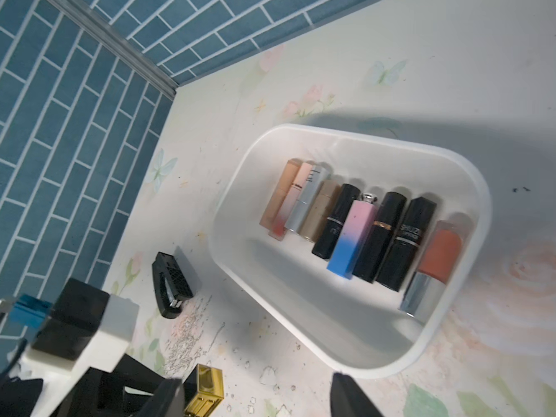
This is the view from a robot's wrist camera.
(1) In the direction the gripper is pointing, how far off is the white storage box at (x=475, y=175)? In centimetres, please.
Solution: 11.8 cm.
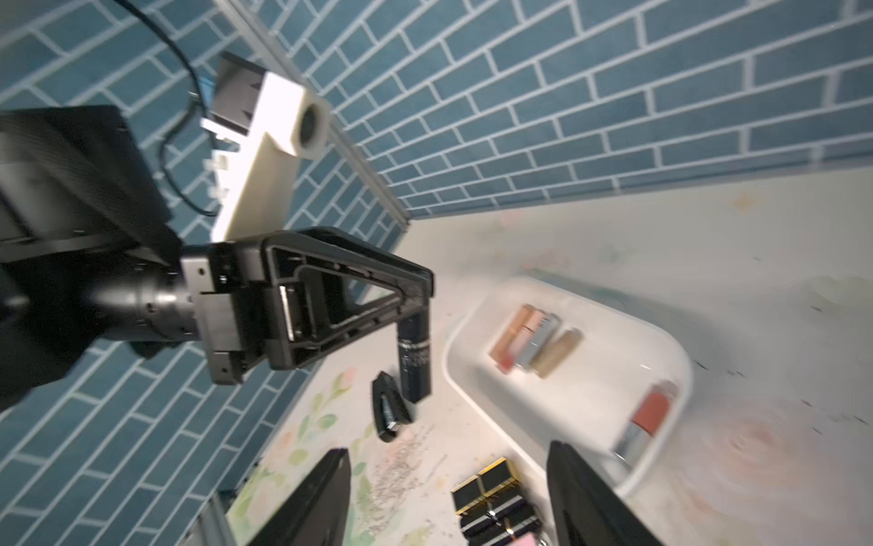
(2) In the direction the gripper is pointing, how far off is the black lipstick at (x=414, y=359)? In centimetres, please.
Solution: 8.7 cm.
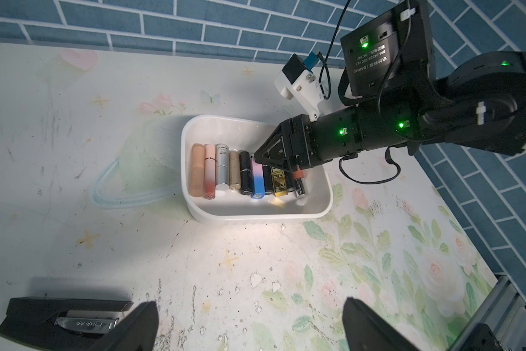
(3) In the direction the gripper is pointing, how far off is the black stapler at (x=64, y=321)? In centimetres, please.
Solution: 6.1 cm.
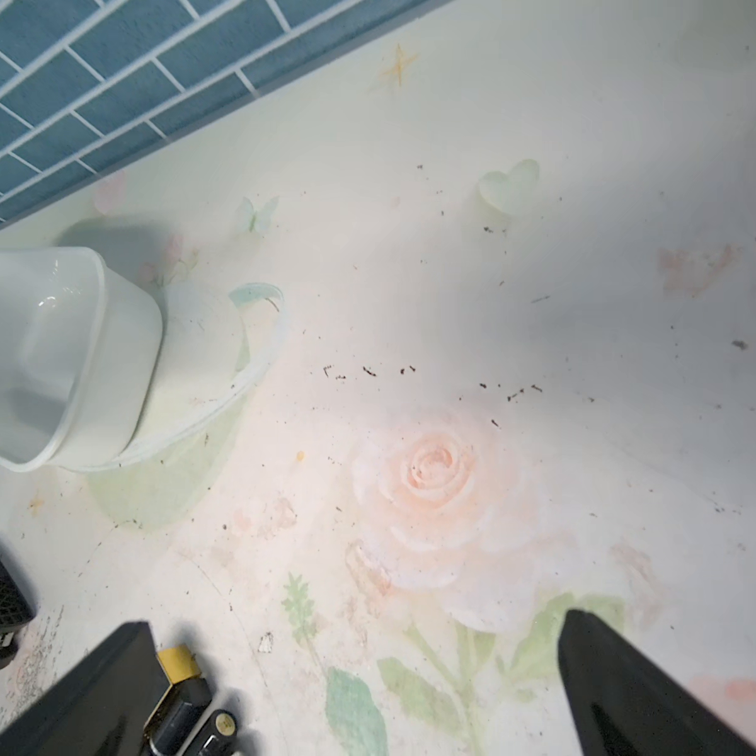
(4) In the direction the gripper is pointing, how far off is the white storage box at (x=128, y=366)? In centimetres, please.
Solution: 24.7 cm.
